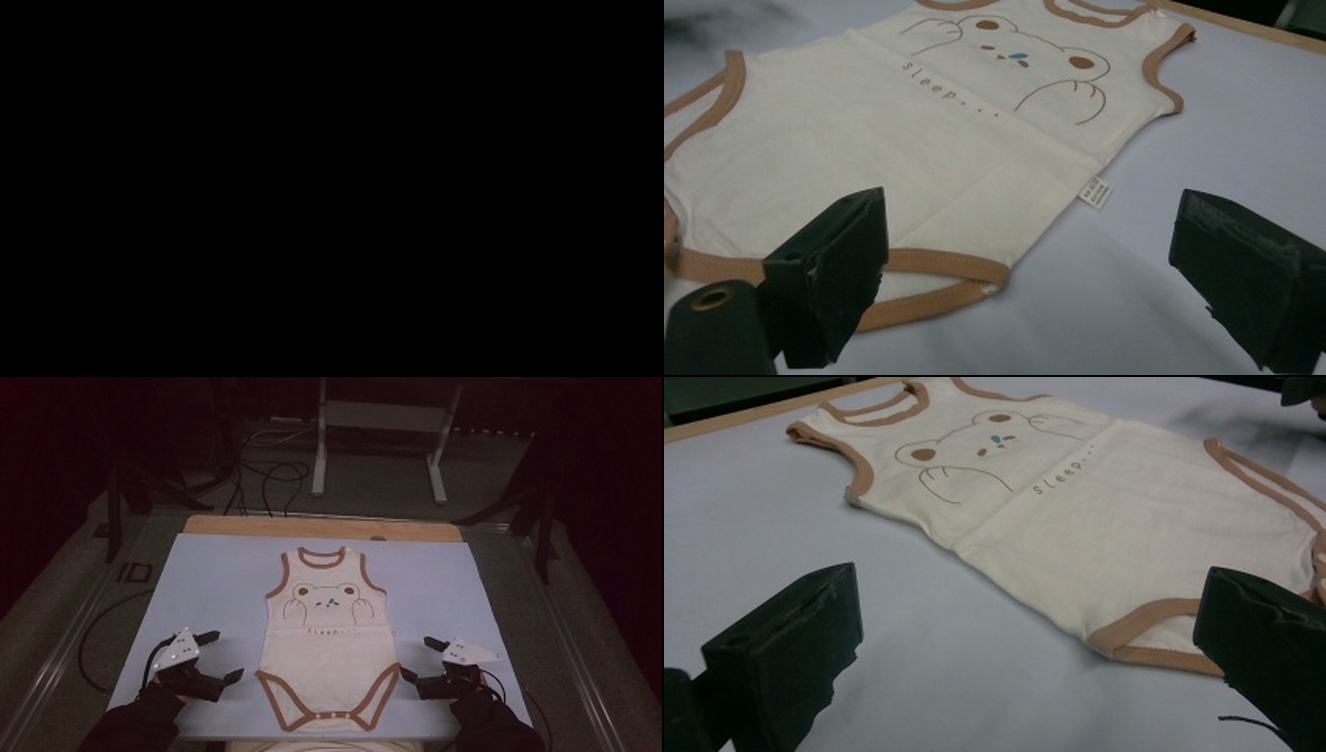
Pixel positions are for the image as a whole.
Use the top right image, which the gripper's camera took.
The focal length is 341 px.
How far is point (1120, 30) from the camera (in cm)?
33.0
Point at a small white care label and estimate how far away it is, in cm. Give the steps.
Location: (1095, 192)
Endpoints: (1085, 184), (1105, 199)
Apparent size = sqrt((1105 - 1085)**2 + (199 - 184)**2) = 25 px
Physical size ~ 1.3 cm
Distance = focal length * physical size / apparent size = 341 * 1.3 / 25 = 17.7 cm
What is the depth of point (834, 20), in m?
0.346
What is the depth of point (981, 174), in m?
0.190
